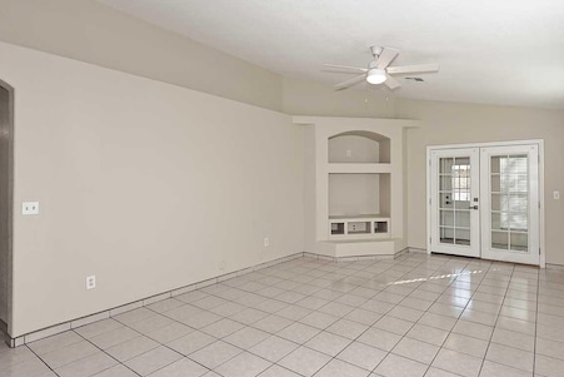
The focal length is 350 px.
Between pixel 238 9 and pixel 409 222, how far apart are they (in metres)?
4.89

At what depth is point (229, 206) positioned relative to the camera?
504 cm

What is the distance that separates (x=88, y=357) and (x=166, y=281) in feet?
4.44

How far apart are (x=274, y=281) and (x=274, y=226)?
42.6 inches

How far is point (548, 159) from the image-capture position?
5058mm

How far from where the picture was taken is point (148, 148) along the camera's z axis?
13.5 ft

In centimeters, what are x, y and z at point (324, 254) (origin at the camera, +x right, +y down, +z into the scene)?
(78, 115, 605)

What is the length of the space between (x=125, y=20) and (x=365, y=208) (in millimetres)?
5000

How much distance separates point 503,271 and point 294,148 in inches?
155

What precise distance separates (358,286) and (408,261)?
67.5 inches

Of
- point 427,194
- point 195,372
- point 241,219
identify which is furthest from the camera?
point 427,194

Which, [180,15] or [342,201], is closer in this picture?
[180,15]

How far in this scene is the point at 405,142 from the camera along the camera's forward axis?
642cm

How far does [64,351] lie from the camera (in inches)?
125

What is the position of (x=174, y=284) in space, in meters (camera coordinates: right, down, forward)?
(-1.27, 1.16, 4.43)

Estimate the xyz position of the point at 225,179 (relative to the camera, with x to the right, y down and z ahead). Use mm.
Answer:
(-754, -129, 4976)

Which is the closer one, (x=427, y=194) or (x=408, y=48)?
(x=408, y=48)

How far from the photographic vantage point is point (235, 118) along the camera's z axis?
5053mm

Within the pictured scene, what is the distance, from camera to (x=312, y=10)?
3.11 metres

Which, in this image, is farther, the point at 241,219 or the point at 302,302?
the point at 241,219

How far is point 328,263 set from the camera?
5.81 meters

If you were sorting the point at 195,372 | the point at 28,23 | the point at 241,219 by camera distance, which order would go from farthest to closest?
1. the point at 241,219
2. the point at 28,23
3. the point at 195,372

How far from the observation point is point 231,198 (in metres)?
5.07
